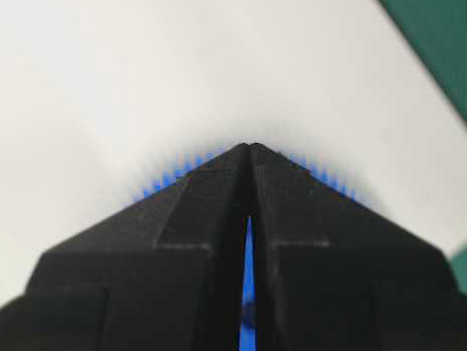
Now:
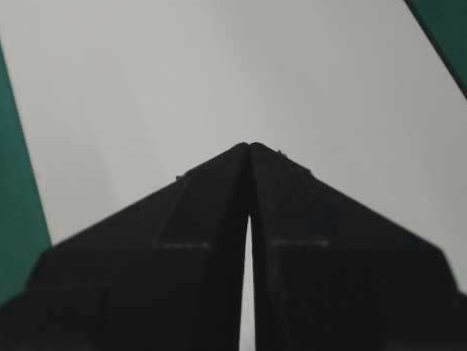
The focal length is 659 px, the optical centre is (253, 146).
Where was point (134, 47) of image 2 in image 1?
out of view
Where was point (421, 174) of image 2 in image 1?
[252, 4]
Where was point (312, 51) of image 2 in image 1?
out of view
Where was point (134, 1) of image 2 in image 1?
out of view
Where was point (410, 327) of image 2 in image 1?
on the gripper
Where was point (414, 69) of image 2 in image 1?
out of view
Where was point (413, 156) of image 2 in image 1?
out of view
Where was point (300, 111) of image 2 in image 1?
out of view
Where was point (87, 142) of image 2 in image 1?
out of view
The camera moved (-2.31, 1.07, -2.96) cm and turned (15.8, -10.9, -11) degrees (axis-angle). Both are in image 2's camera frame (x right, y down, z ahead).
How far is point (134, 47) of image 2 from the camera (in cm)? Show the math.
In image 1: out of view, so can't triangulate
Estimated depth ≈ 37.2 cm
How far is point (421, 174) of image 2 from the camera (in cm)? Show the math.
In image 1: (252, 4)
Lens distortion: small
With the camera's turn undone = (252, 4) rotated by (-15.8, 10.9, 11) degrees = (387, 201)
Parallax in x = 387 − 421 = -34 px
Pixels from centre = 387 − 253 = 134 px
Depth = (focal length × move right − pixels from centre × move ahead) ÷ parallax = (659 × (-2.31) − 134 × (-2.96)) ÷ (-34) = (-1522.29 − (-396.64)) ÷ (-34) = -1125.65 ÷ (-34) = 33.1 cm
